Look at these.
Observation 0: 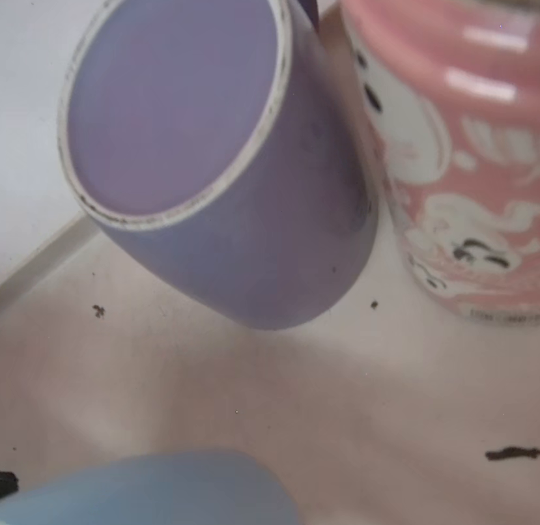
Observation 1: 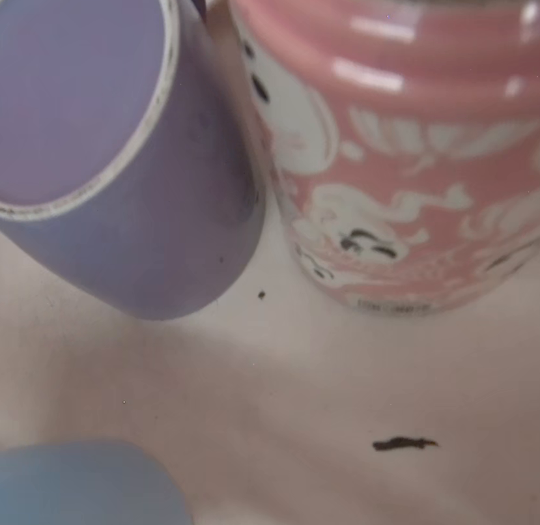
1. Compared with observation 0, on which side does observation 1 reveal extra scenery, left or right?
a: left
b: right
b
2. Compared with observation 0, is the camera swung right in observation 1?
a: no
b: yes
b
